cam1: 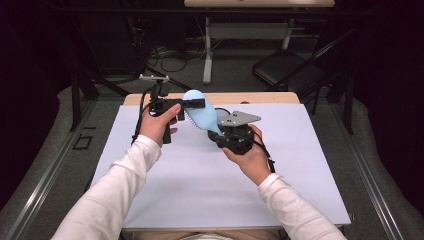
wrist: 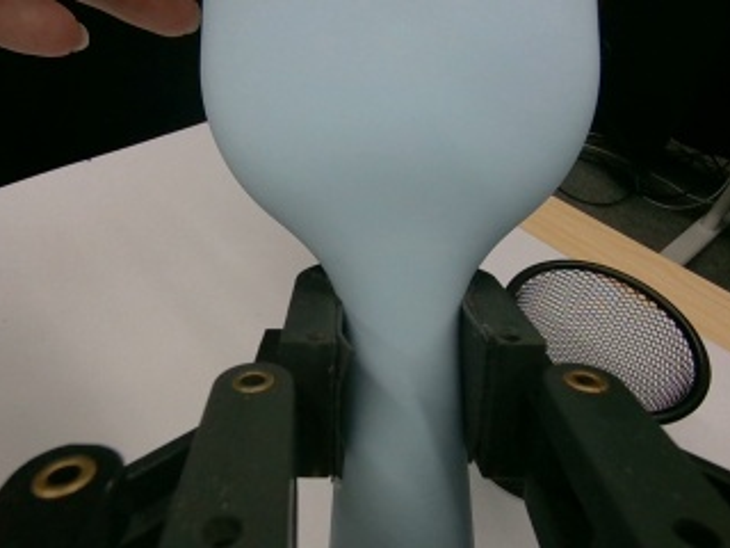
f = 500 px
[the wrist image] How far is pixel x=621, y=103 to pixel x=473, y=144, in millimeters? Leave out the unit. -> 1736
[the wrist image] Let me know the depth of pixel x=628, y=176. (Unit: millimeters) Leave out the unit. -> 1679
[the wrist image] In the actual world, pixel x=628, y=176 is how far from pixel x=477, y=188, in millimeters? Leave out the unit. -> 1847
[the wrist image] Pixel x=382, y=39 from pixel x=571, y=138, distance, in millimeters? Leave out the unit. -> 34
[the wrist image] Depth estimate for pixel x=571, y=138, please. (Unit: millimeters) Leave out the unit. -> 79
